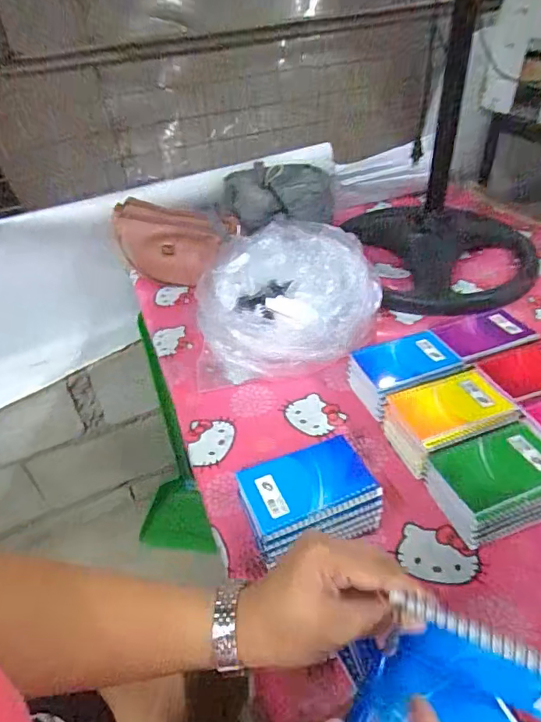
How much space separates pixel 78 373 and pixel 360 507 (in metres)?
0.818

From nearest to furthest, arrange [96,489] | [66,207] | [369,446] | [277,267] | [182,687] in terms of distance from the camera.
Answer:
[182,687], [369,446], [277,267], [66,207], [96,489]

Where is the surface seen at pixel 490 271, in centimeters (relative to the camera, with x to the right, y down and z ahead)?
(42.6, -17.3, 95.1)

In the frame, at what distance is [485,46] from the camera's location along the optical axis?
3.539 feet

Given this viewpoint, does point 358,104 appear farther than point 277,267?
Yes

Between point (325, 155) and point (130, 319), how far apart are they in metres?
0.539

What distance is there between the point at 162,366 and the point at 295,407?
23.0cm

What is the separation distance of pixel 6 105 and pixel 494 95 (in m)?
0.995

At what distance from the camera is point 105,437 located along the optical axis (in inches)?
47.85

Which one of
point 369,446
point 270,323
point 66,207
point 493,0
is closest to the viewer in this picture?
point 369,446

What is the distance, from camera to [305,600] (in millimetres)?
308

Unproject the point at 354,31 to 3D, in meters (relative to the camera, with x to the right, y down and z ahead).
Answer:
(0.163, -0.641, 0.956)

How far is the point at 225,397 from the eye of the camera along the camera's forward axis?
709 millimetres

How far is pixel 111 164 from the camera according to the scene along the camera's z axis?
41.10 inches

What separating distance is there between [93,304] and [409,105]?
0.848m

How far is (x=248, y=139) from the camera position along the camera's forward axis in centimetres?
105.6

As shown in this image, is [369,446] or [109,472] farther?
[109,472]

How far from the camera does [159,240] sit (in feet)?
2.855

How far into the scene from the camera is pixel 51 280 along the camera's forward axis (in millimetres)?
989

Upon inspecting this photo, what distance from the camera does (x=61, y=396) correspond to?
1.130 metres

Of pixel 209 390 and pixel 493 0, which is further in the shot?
pixel 493 0

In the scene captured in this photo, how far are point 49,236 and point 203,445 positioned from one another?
21.67 inches

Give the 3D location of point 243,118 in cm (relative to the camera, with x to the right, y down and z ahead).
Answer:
(-5.5, -49.7, 100.6)
